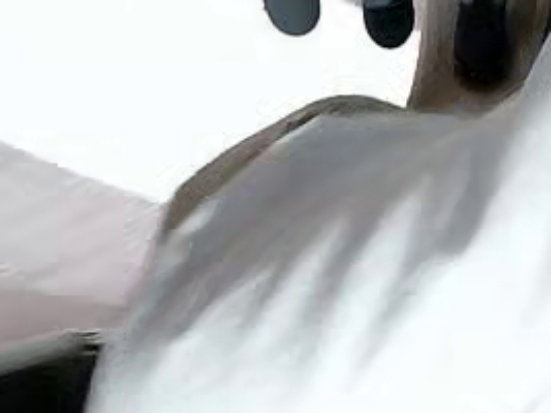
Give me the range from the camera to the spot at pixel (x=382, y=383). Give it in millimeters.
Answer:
Around 105 mm.
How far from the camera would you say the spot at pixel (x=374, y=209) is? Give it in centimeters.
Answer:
Around 10.8 cm.
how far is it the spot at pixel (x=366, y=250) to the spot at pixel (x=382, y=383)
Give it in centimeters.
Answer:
Around 2.2 cm.
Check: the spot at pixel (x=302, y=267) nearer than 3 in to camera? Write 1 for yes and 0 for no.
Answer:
0
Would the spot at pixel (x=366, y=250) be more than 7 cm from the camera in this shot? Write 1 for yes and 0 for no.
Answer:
1
